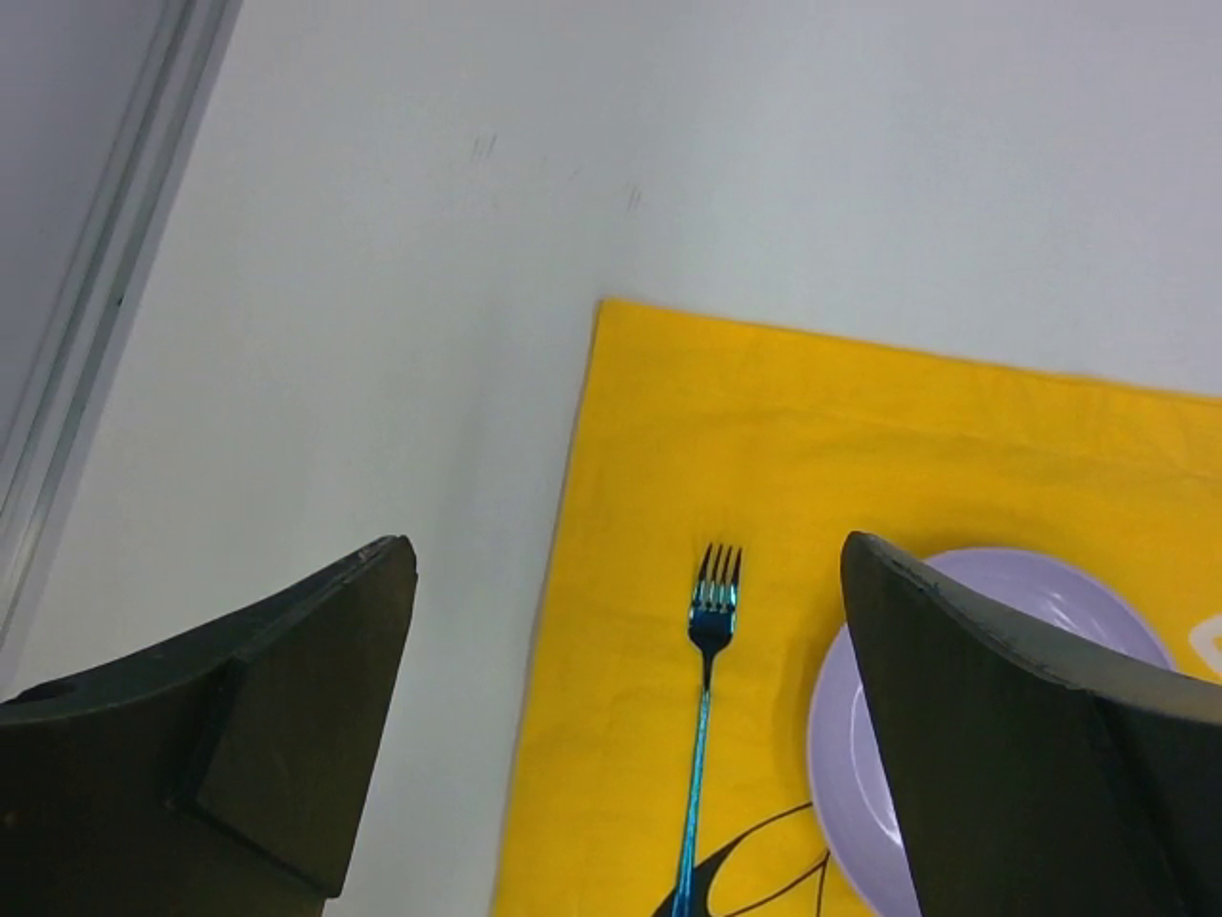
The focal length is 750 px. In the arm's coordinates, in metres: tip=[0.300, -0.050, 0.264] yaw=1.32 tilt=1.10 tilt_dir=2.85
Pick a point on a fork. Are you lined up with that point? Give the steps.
Fork: pixel (703, 707)
Where the gripper would land if lowered straight down: (595, 602)
Offset right in the picture ≈ 0.056 m
Offset up in the picture ≈ -0.054 m
Picture right, in the arm's axes = (cos(yaw), sin(yaw)) = (cos(1.32), sin(1.32)) = (0.248, 0.969)
Picture up, in the arm's axes = (-sin(yaw), cos(yaw)) = (-0.969, 0.248)
Move = offset right * picture right + offset up * picture up = 0.056 * (0.248, 0.969) + (-0.054) * (-0.969, 0.248) = (0.066, 0.041) m
New position = tip + move = (0.300, -0.050) + (0.066, 0.041) = (0.366, -0.009) m
Distance to move = sqrt(0.066^2 + 0.041^2) = 0.078 m
Lined up (within 0.02 m)? 0.078 >= 0.02, so no
